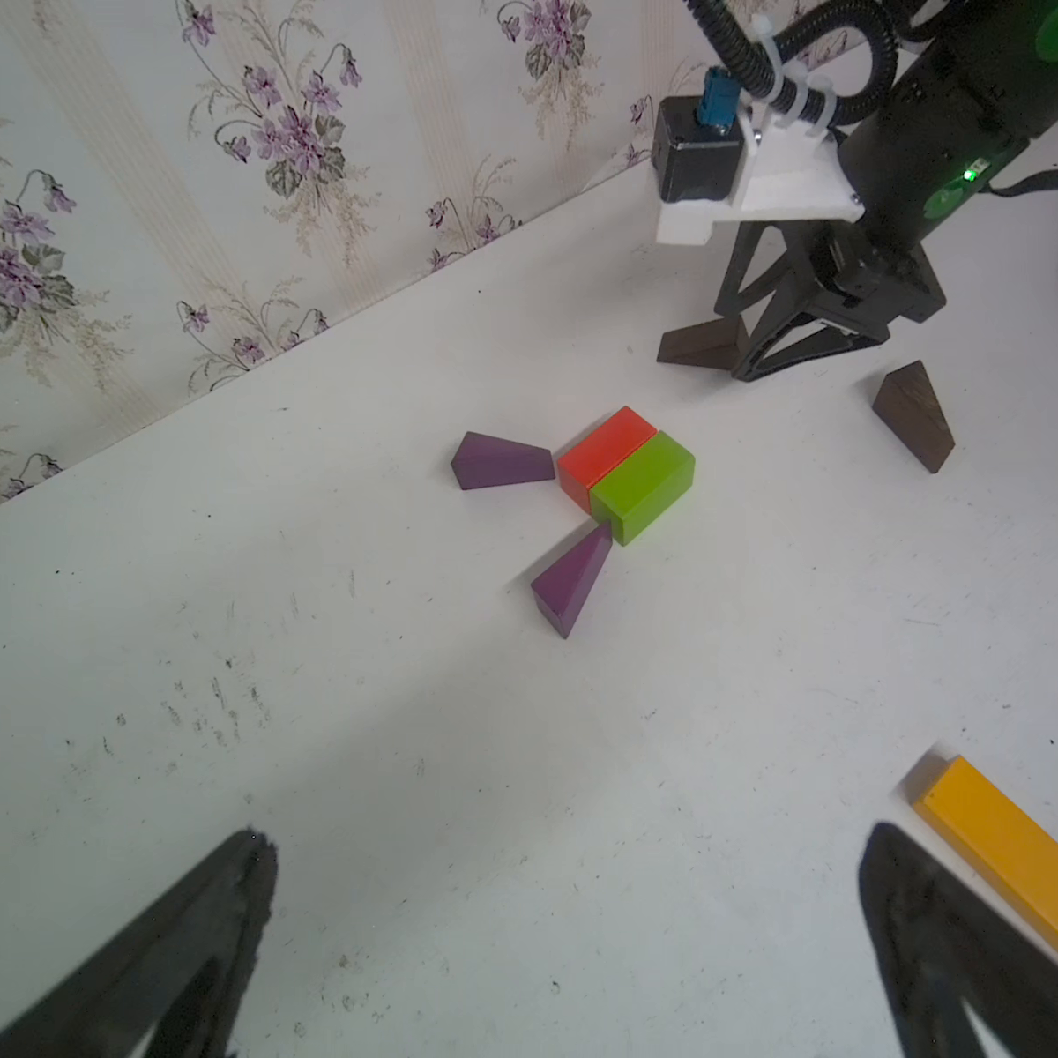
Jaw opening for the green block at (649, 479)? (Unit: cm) 3.8
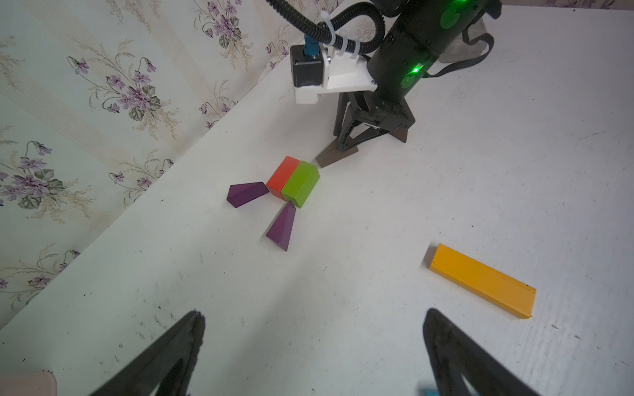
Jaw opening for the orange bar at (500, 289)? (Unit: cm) 3.1
